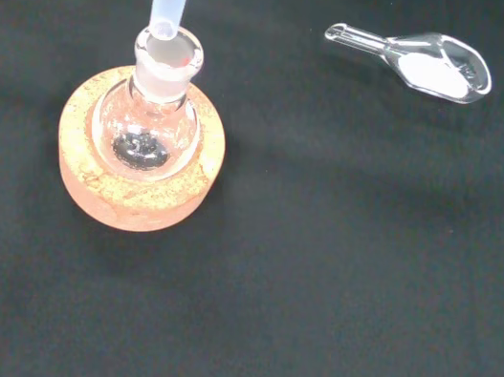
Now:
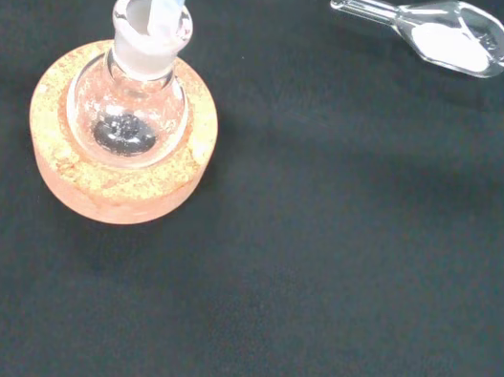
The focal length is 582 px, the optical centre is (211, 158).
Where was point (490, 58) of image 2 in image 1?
[469, 86]
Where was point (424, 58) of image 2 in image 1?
[409, 85]
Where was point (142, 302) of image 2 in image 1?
[155, 301]
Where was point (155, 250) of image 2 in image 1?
[167, 255]
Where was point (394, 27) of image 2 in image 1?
[382, 56]
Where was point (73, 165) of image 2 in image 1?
[97, 177]
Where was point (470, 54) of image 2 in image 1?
[450, 82]
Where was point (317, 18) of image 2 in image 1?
[312, 47]
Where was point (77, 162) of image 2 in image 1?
[101, 175]
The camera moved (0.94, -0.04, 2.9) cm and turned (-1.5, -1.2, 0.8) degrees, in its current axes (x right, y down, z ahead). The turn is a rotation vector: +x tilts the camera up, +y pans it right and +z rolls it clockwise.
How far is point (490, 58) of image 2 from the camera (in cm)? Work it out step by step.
Same point in image 1: (469, 86)
Lens distortion: small
Without the rotation = (469, 86) rotated by (1.5, 1.2, -0.8) degrees = (484, 66)
Shift in y = 66 − 58 = 8 px, too small to triangulate
Estimated depth ≈ 33.3 cm
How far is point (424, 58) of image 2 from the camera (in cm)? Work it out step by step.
Same point in image 1: (409, 85)
Lens distortion: small
Without the rotation = (409, 85) rotated by (1.5, 1.2, -0.8) degrees = (422, 66)
Shift in y = 66 − 58 = 8 px, too small to triangulate
Estimated depth ≈ 33.2 cm
